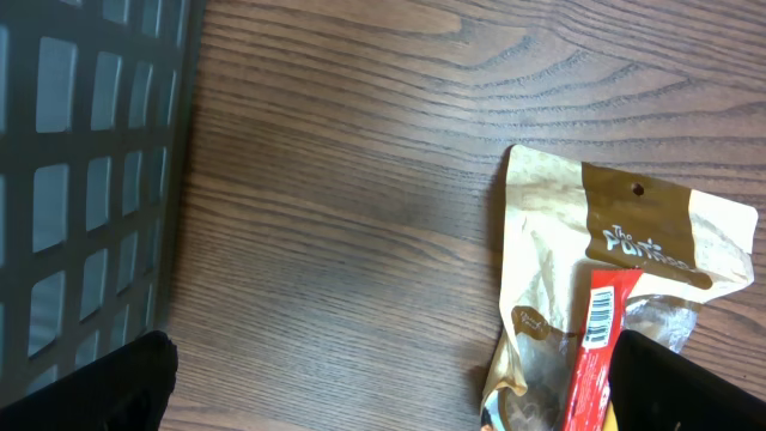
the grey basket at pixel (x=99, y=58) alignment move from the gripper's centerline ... 104 mm to the left, 62 mm up
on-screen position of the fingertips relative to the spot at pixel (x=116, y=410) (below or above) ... above
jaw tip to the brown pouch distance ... 167 mm
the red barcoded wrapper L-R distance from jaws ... 118 mm to the right
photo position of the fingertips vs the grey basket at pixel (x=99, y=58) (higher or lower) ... lower
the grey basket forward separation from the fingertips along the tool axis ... 81 mm
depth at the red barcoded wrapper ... 199 mm
